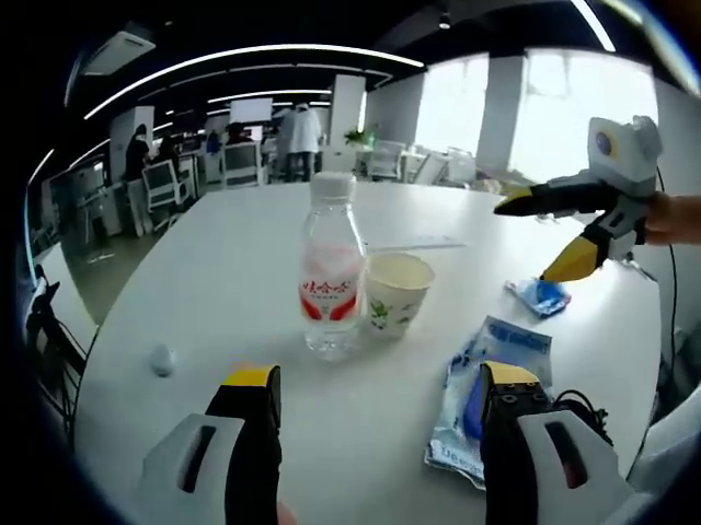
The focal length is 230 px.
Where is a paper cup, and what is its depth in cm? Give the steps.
Location: (398, 278)
Endpoints: (397, 335), (401, 252)
Apparent span = √((401 − 397)² + (335 − 252)²) = 83 px
Physical span ≈ 9.4 cm
Distance from the camera = focal length × physical span ÷ apparent span = 230 × 9.4 ÷ 83 = 26.0 cm
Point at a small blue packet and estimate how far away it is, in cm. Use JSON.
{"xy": [546, 298], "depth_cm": 34.0}
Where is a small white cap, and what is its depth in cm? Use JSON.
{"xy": [332, 188], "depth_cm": 14.3}
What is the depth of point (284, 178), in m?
2.479
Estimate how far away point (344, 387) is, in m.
0.201
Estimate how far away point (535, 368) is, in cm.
21.3
